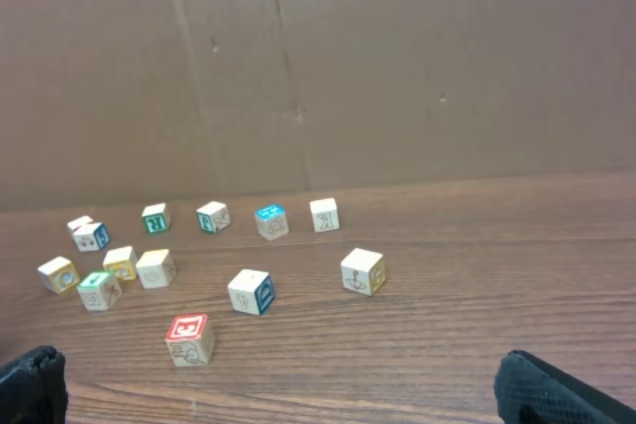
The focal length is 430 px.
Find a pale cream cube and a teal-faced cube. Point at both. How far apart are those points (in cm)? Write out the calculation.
Pale cream cube: at (323, 207), depth: about 51.8 cm
Teal-faced cube: at (272, 223), depth: about 52.7 cm
Gap in the image plane: about 6.4 cm
Depth gap = 52.7 - 51.8 = 0.9 cm
Total distance = sqrt(gap in the image plane^2 + depth gap^2) = sqrt(6.4^2 + 0.9^2) = 6.5 cm
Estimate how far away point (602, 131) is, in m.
0.523
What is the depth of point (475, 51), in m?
0.517
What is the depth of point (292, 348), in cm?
35.9
